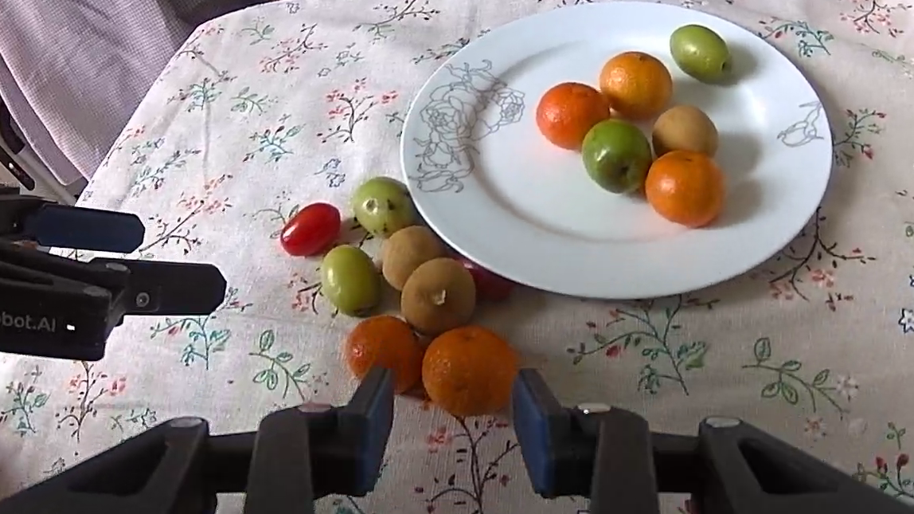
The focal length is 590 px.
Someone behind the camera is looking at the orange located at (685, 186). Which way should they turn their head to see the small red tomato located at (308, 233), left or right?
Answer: left
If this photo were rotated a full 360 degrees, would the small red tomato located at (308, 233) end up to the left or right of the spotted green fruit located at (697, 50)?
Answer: left
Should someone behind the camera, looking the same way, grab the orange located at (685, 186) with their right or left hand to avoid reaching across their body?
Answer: right
